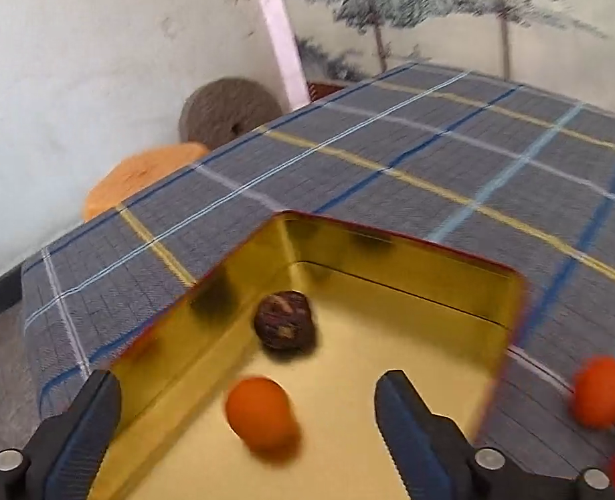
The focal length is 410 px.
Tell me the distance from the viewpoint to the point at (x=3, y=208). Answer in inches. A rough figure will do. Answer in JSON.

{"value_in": 50}

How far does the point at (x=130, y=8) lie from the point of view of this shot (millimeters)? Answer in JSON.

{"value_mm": 1279}

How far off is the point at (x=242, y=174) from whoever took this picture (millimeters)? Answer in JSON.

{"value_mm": 461}

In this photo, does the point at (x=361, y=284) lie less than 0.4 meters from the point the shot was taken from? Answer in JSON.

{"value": true}

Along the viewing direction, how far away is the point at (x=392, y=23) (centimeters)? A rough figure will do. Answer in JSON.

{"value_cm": 123}

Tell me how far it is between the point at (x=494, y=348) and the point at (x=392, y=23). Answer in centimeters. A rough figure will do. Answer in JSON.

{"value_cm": 132}

